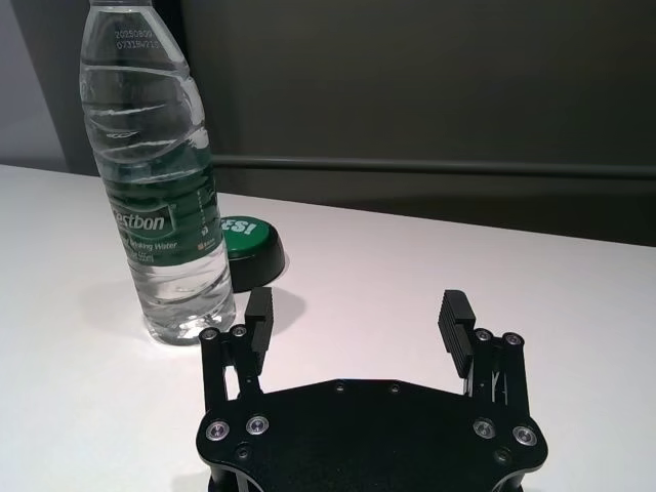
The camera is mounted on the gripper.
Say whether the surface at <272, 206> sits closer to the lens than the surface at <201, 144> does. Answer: No
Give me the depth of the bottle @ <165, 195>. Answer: 22 cm
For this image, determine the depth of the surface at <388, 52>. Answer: 80 cm
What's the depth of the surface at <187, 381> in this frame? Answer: 25 cm
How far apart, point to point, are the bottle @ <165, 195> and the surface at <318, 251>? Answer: 19 cm
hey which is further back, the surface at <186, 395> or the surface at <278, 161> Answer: The surface at <278, 161>
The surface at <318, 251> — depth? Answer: 39 cm
